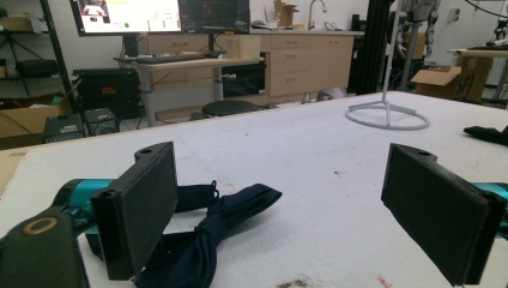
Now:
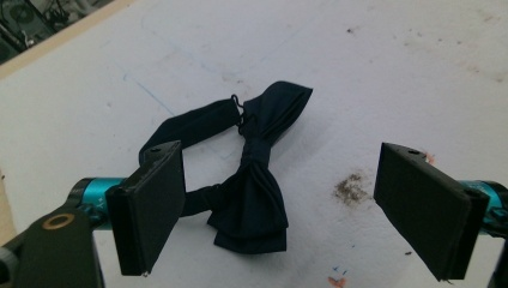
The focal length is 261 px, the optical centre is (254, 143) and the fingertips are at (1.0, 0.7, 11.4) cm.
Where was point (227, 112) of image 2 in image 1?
[203, 193]
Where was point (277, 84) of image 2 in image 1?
[254, 185]
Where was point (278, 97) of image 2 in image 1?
[249, 191]
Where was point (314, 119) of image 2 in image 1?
[280, 225]
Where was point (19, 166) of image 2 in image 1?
[18, 196]
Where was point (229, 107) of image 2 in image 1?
[206, 190]
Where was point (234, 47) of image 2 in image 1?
[237, 163]
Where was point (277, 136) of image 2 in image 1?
[237, 222]
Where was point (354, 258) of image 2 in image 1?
out of view
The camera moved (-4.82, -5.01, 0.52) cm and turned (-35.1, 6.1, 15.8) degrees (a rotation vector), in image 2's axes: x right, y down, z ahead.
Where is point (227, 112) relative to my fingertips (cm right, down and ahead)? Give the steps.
Match in image 1: (203, 193)
Lens distortion: small
Corrected for the turn = (203, 193) rotated by (35.1, -6.1, -15.8) degrees = (162, 45)
Disparity in y = 45 - 112 = -67 px
Pixels from centre = 45 - 143 = -98 px
Depth = (focal length * move down - pixels from centre * move ahead) / disparity = (261 * (-5.01) - (-98) * 0.52) / (-67) = (-1307.61 - (-50.96)) / (-67) = -1256.65 / (-67) = 18.8 cm
Right of the camera = (x - centre x) * depth / focal length = (227 - 254) * 18.8 / 261 = -1.9 cm
Down from the camera = (y - centre y) * depth / focal length = (112 - 143) * 18.8 / 261 = -2.2 cm
From the fingertips = (right, down, depth) - fingertips = (-1.9, -2.2, 18.8) - (1.0, 0.7, 11.4) = (-2.9, -2.9, 7.4) cm
Between the fingers? no
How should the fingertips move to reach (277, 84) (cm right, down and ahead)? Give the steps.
Match in image 1: (254, 185)
Lens distortion: small
Corrected for the turn = (254, 185) rotated by (35.1, -6.1, -15.8) degrees = (213, 20)
Disparity in x = 213 - 277 = -64 px
Pixels from centre = 213 - 254 = -41 px
Depth = (focal length * move right - pixels from centre * move ahead) / disparity = (261 * (-4.82) - (-41) * 0.52) / (-64) = (-1258.02 - (-21.32)) / (-64) = -1236.7 / (-64) = 19.3 cm
Right of the camera = (x - centre x) * depth / focal length = (277 - 254) * 19.3 / 261 = 1.7 cm
Down from the camera = (y - centre y) * depth / focal length = (84 - 143) * 19.3 / 261 = -4.4 cm
From the fingertips = (right, down, depth) - fingertips = (1.7, -4.4, 19.3) - (1.0, 0.7, 11.4) = (0.7, -5.1, 7.9) cm
Between the fingers? no
